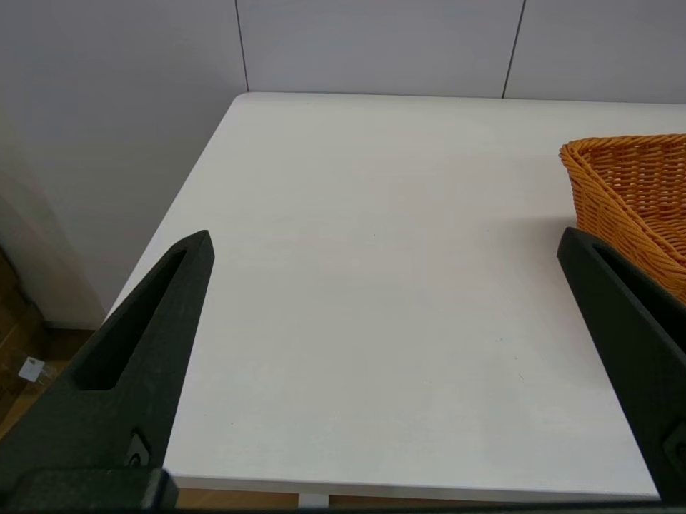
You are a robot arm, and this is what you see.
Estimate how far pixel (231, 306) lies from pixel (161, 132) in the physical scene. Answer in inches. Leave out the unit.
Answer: 20.9
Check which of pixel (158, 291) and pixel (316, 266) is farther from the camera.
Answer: pixel (316, 266)
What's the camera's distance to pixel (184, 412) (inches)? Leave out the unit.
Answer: 12.2
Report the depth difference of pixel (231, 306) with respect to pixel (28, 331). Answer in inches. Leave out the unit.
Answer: -29.0
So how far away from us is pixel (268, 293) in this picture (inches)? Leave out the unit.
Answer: 15.6
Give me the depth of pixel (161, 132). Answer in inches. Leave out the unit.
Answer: 31.4
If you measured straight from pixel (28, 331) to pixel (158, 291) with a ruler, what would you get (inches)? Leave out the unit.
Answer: 49.7
